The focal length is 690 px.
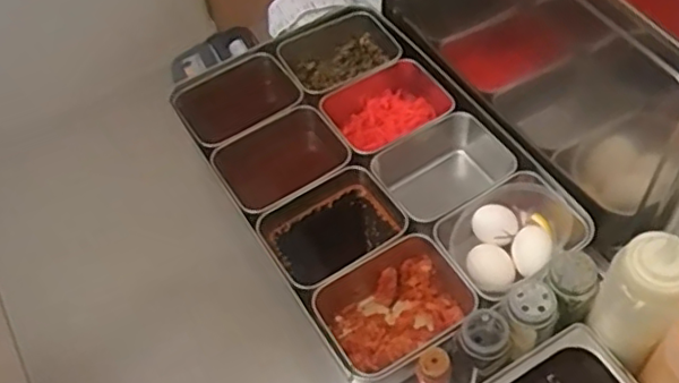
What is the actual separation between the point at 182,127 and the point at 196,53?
10.8 cm

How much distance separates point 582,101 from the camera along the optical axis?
80.5 centimetres

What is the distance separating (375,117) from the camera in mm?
823

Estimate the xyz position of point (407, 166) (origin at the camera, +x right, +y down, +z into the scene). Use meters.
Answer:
(0.078, -0.029, 0.780)

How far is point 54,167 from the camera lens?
857 mm

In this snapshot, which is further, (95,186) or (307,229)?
(95,186)

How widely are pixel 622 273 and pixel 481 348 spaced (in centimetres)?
12.4

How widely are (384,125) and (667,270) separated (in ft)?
1.247

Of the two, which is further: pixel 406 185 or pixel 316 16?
pixel 316 16

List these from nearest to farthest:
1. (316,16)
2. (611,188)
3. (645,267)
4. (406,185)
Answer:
(645,267) → (611,188) → (406,185) → (316,16)

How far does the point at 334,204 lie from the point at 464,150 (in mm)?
172

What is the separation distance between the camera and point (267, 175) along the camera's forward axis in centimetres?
86.3

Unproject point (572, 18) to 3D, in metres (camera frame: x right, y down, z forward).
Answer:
(0.282, -0.209, 0.825)

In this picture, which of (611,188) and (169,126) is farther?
(169,126)

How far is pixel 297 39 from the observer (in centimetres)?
85.2

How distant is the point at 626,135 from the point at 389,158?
0.835ft

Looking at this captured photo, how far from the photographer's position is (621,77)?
0.804 meters

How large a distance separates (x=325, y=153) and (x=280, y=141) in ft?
0.204

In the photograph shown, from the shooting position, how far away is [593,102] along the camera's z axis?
80.7 cm

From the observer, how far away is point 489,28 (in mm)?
848

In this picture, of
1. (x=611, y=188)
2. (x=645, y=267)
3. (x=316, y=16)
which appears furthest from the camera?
(x=316, y=16)

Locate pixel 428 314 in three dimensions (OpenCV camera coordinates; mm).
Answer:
(87, 120, 672)

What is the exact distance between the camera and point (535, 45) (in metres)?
0.831
